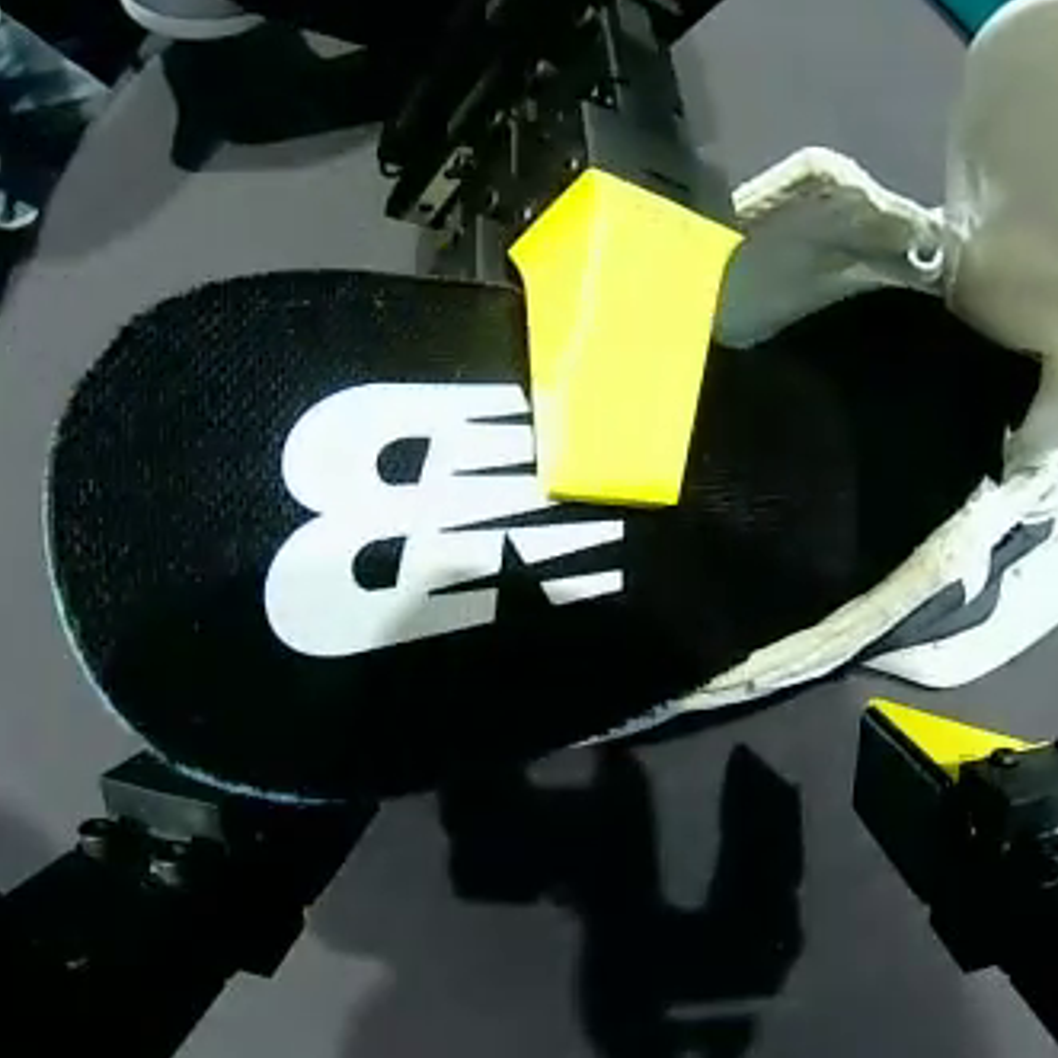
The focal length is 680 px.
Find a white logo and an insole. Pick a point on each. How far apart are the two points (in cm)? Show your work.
White logo: pixel (442, 519), depth ≈ 7.3 cm
Insole: pixel (327, 586), depth ≈ 6.2 cm
Offset across the image ≈ 1.1 cm
Depth offset = 7.3 - 6.2 = 1.1 cm
Straight-line distance = sqrt(offset across the image^2 + depth offset^2) = sqrt(1.1^2 + 1.1^2) = 1.6 cm
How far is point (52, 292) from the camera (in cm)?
25.3
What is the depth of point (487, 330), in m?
0.082
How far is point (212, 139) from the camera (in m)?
0.295
